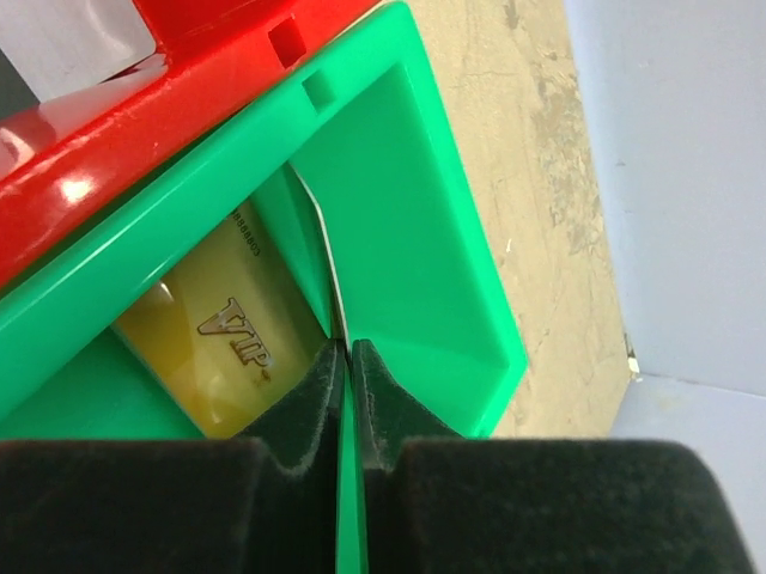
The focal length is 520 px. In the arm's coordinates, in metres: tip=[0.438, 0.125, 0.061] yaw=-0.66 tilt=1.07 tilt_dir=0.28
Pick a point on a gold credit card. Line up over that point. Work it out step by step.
Gold credit card: pixel (222, 329)
Going straight down, the gripper lands at: (265, 332)
Offset right in the picture ≈ -0.017 m
Offset up in the picture ≈ 0.003 m
Picture right, in the arm's axes = (cos(yaw), sin(yaw)) = (cos(-0.66), sin(-0.66)) = (0.790, -0.613)
Picture up, in the arm's axes = (-sin(yaw), cos(yaw)) = (0.613, 0.790)
Move = offset right × picture right + offset up × picture up = -0.017 × (0.790, -0.613) + 0.003 × (0.613, 0.790) = (-0.012, 0.013) m
Goal = tip + move = (0.438, 0.125) + (-0.012, 0.013) = (0.426, 0.138) m
Length of the move = √((-0.012)² + 0.013²) = 0.018 m
Already lined up (within 0.02 m)? 0.018 < 0.02, so yes
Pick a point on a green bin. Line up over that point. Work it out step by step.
Green bin: pixel (35, 376)
Going straight down, the gripper lands at: (265, 332)
Offset right in the picture ≈ -0.085 m
Offset up in the picture ≈ 0.012 m (measured in the arm's xy plane; from this camera angle, the point appears below the landing spot)
Picture right, in the arm's axes = (cos(yaw), sin(yaw)) = (cos(-0.66), sin(-0.66)) = (0.790, -0.613)
Picture up, in the arm's axes = (-sin(yaw), cos(yaw)) = (0.613, 0.790)
Move = offset right × picture right + offset up × picture up = -0.085 × (0.790, -0.613) + 0.012 × (0.613, 0.790) = (-0.060, 0.062) m
Goal = tip + move = (0.438, 0.125) + (-0.060, 0.062) = (0.378, 0.187) m
Length of the move = √((-0.060)² + 0.062²) = 0.086 m
Already lined up (within 0.02 m)? 0.086 ≥ 0.02, so no
